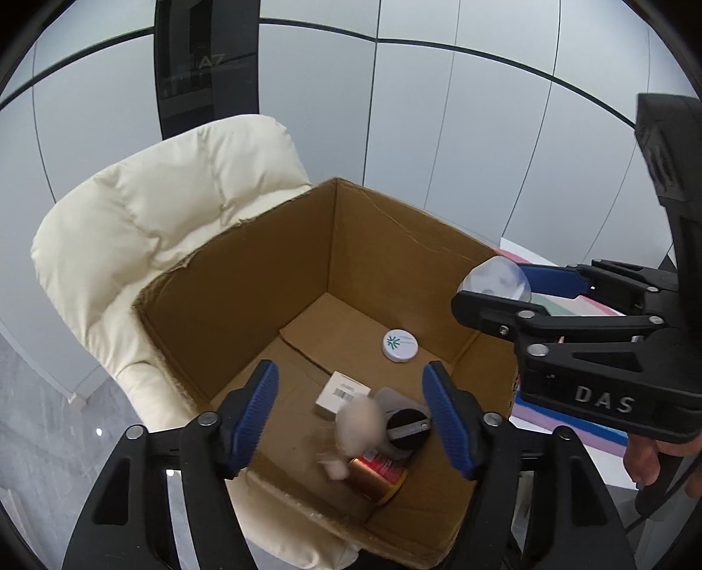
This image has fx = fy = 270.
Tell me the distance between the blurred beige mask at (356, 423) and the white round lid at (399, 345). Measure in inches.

6.6

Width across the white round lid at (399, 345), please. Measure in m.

0.059

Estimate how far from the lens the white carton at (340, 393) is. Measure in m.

0.309

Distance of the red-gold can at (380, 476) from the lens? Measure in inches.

9.4

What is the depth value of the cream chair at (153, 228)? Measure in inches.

12.4

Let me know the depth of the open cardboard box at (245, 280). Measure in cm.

28.6

